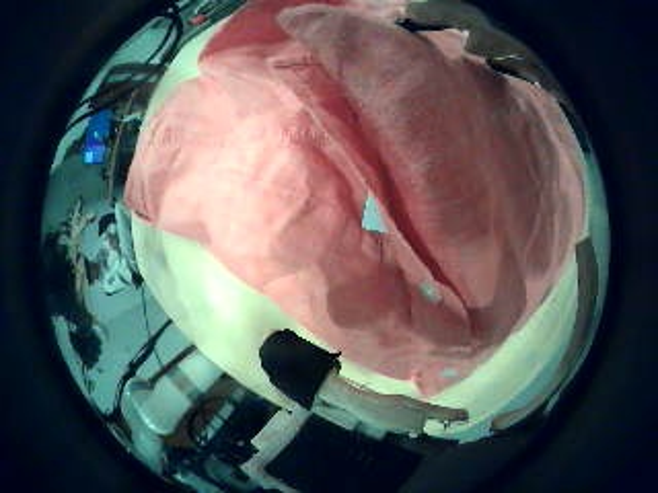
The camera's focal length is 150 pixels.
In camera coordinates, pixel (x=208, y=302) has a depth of 0.163 metres.
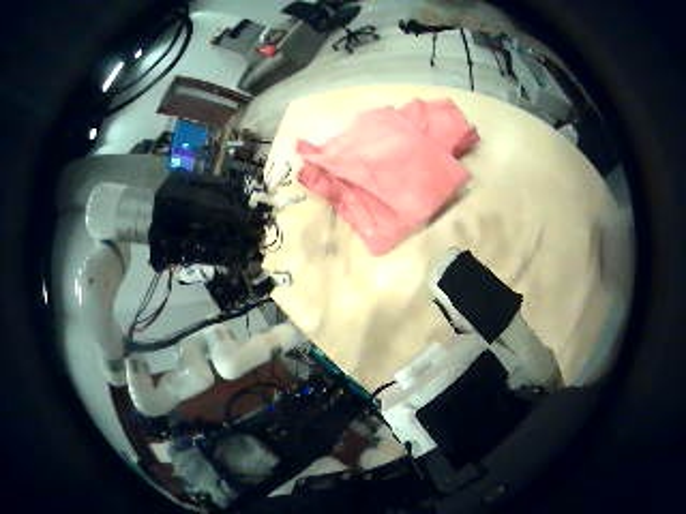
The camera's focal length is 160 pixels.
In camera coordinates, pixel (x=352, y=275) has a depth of 0.373 metres.
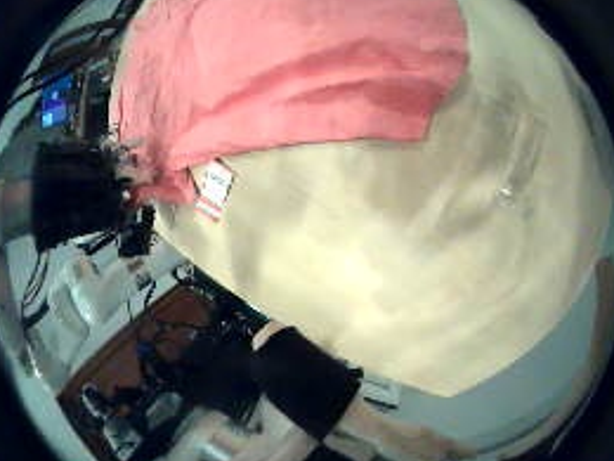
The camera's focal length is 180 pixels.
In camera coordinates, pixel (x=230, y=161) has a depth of 0.205 metres.
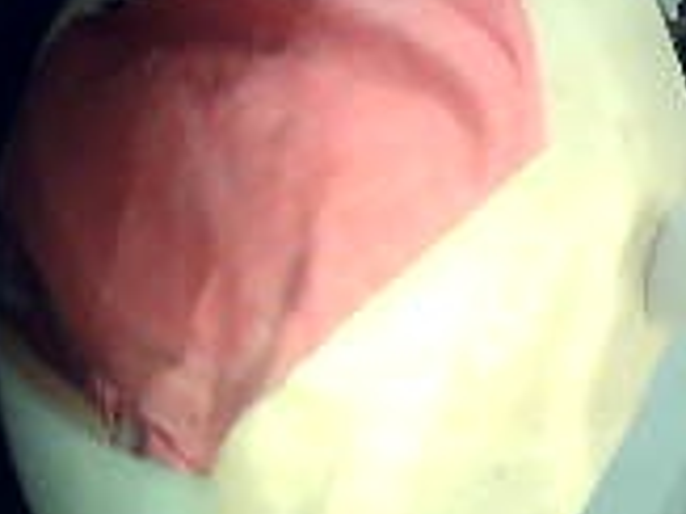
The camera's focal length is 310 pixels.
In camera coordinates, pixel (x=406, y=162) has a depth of 0.101 metres.
